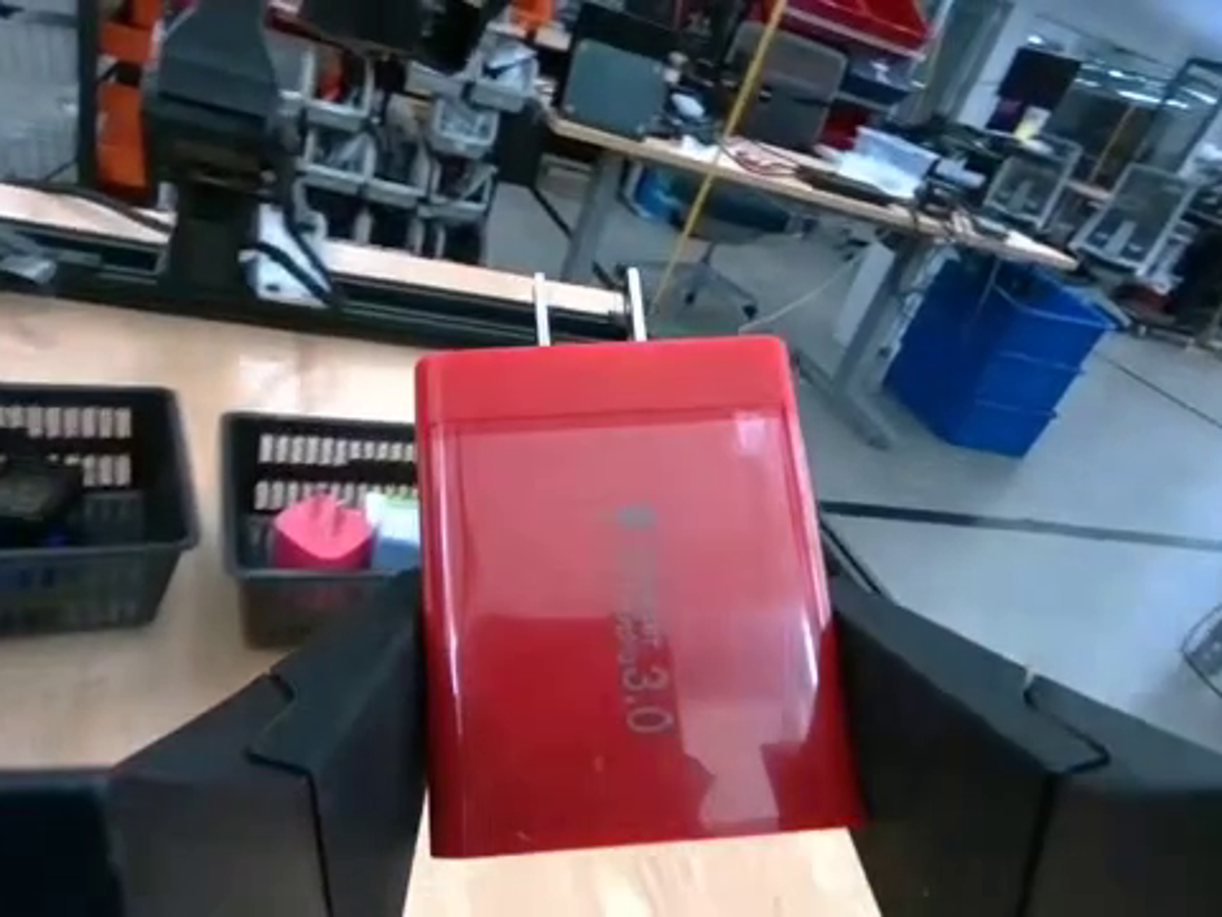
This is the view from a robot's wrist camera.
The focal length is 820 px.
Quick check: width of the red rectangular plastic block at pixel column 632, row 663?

Roughly 0.044 metres.

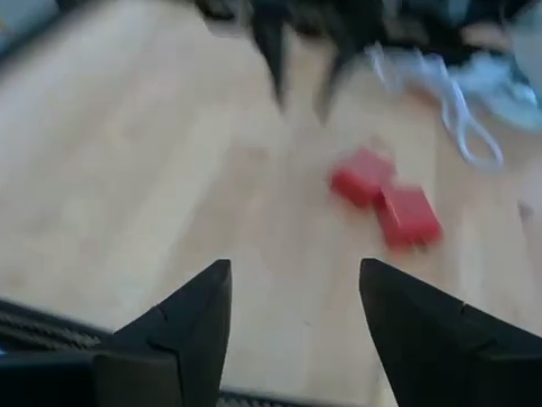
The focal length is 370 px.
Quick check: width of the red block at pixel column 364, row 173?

Roughly 0.048 metres.

